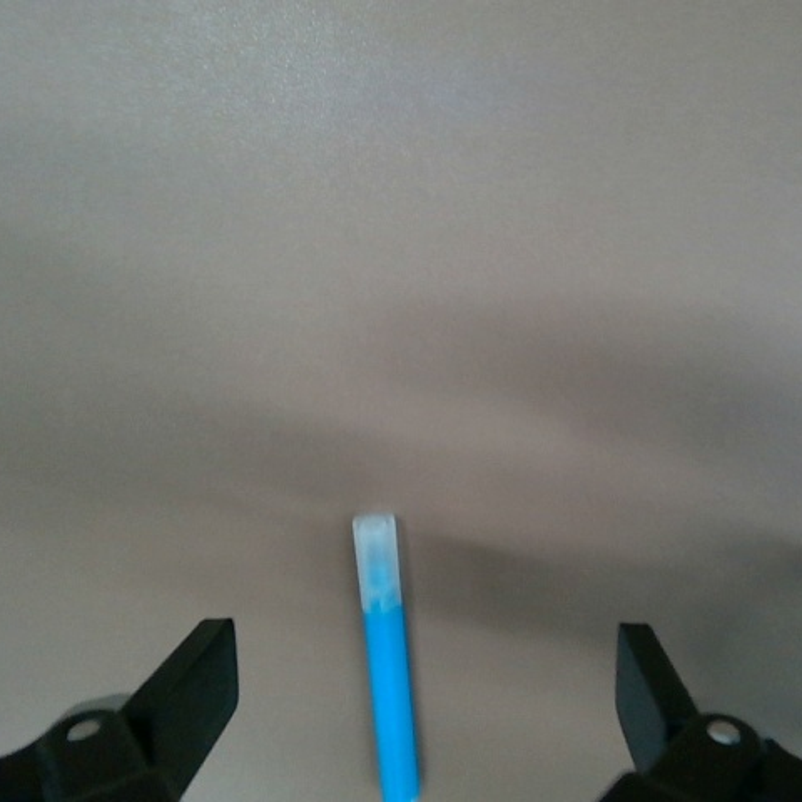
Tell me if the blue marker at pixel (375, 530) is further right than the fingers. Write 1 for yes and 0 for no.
0
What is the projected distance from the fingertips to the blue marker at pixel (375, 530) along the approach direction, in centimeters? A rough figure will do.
8 centimeters more.
